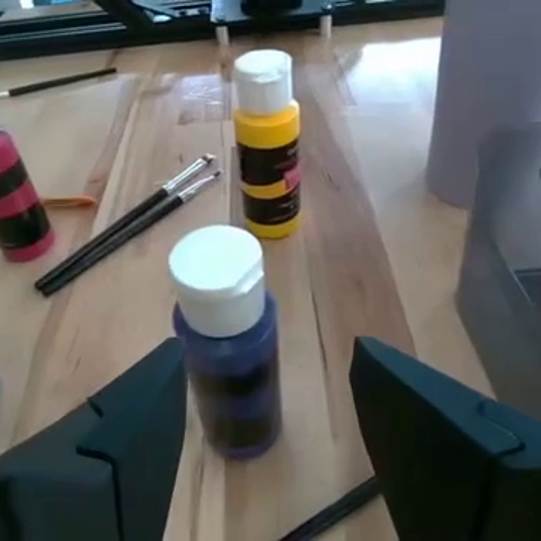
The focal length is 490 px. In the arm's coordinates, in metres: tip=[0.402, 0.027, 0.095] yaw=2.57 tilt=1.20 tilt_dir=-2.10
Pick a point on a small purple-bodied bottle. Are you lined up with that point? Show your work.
Small purple-bodied bottle: pixel (226, 310)
Where the gripper would land, going straight down: (295, 524)
Gap right in the image ≈ -0.013 m
Gap up in the image ≈ 0.024 m
Image right, in the arm's axes = (cos(yaw), sin(yaw)) = (cos(2.57), sin(2.57)) = (-0.841, 0.541)
Image up, in the arm's axes = (-sin(yaw), cos(yaw)) = (-0.541, -0.841)
Move = gap right × image right + gap up × image up = -0.013 × (-0.841, 0.541) + 0.024 × (-0.541, -0.841) = (-0.002, -0.027) m
Goal = tip + move = (0.402, 0.027) + (-0.002, -0.027) = (0.400, 0.000) m
Length of the move = √((-0.002)² + (-0.027)²) = 0.027 m
Lined up (within 0.02 m)? 0.027 ≥ 0.02, so no
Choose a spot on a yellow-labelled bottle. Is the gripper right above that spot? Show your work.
Yellow-labelled bottle: pixel (269, 111)
Where the gripper would land, going straight down: (295, 524)
Gap right in the image ≈ 0.007 m (measured in the arm's xy plane; from this camera angle, the point appears left of the landing spot)
Gap up in the image ≈ 0.153 m
Image right, in the arm's axes = (cos(yaw), sin(yaw)) = (cos(2.57), sin(2.57)) = (-0.841, 0.541)
Image up, in the arm's axes = (-sin(yaw), cos(yaw)) = (-0.541, -0.841)
Move = gap right × image right + gap up × image up = 0.007 × (-0.841, 0.541) + 0.153 × (-0.541, -0.841) = (-0.089, -0.125) m
Goal = tip + move = (0.402, 0.027) + (-0.089, -0.125) = (0.313, -0.098) m
Length of the move = √((-0.089)² + (-0.125)²) = 0.153 m
Lined up (within 0.02 m)? 0.153 ≥ 0.02, so no
